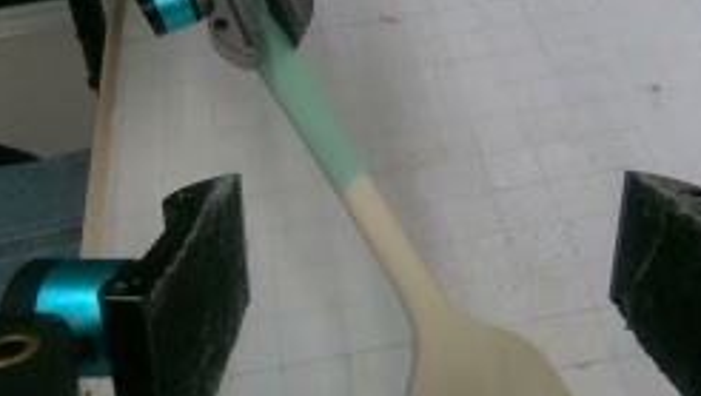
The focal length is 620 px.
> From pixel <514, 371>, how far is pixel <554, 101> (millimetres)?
Roughly 193 millimetres.
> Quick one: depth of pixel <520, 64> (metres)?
About 0.302 metres.
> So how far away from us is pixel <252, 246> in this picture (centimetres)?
Depth: 26.2 centimetres.
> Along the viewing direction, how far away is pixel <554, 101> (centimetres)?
Approximately 28.7 centimetres.
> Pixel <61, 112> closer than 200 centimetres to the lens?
Yes
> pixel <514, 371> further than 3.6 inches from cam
Yes
